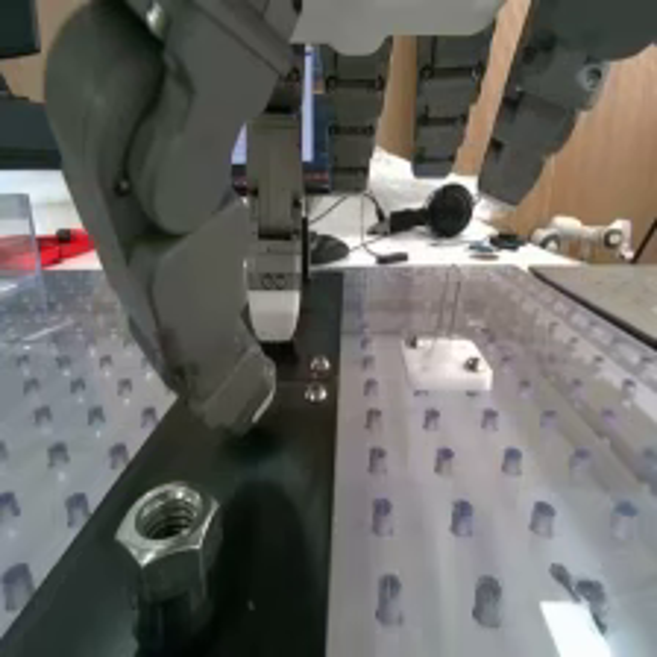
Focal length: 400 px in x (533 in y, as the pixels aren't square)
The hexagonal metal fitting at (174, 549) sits 7.8 centimeters from the camera.
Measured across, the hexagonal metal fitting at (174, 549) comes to 1.8 centimeters.
